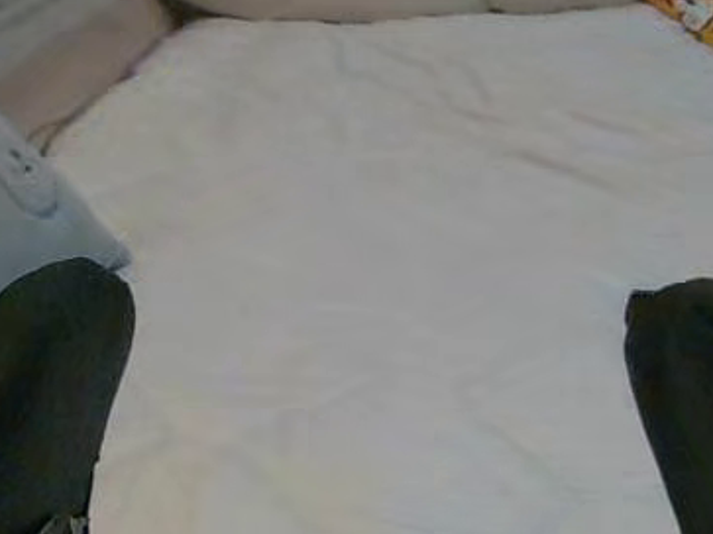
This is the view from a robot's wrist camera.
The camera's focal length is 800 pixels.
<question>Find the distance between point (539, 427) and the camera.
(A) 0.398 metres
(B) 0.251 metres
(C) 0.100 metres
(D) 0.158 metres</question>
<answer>(A)</answer>
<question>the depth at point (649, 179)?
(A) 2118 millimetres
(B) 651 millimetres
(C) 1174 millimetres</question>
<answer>(B)</answer>
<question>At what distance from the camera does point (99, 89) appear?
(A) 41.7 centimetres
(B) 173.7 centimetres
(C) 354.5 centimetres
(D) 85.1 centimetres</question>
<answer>(D)</answer>
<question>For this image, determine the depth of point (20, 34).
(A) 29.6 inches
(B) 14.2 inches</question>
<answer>(A)</answer>
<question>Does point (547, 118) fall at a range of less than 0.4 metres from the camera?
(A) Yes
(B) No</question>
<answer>(B)</answer>
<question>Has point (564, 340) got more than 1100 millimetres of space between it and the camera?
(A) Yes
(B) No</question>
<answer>(B)</answer>
